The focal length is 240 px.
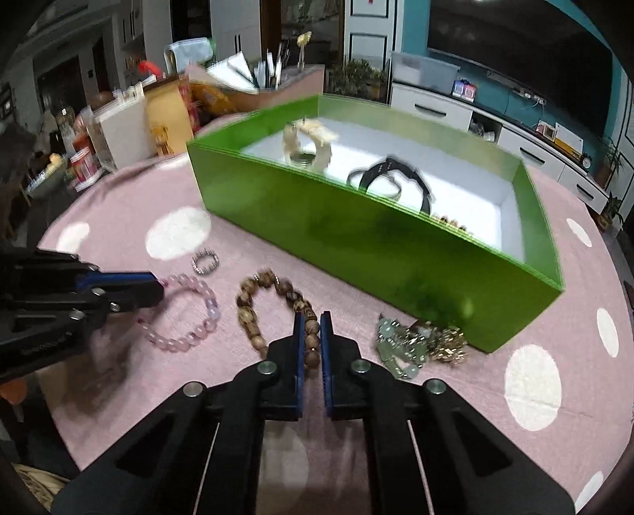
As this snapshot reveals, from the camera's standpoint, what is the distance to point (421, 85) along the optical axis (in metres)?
1.27

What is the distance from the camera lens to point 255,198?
0.533 ft

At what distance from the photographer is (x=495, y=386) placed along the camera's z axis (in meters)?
0.11

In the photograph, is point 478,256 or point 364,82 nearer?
point 478,256

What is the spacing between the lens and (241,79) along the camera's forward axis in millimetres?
344

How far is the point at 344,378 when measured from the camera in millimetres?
77

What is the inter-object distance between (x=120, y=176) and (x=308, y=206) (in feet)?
1.09

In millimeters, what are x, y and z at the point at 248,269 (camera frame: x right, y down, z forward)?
(-47, 9, 174)

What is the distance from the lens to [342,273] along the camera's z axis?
160 millimetres

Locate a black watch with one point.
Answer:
[392,174]

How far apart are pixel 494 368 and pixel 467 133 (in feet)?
0.77

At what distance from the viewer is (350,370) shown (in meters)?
0.08

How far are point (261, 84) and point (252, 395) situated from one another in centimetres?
51.3

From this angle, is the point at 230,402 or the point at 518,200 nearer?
the point at 230,402

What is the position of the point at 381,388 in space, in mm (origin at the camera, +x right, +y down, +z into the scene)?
(22, 42, 68)

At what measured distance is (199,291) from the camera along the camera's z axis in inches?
6.28

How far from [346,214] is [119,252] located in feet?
0.72

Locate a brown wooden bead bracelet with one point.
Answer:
[248,313]

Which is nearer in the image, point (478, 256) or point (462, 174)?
point (478, 256)
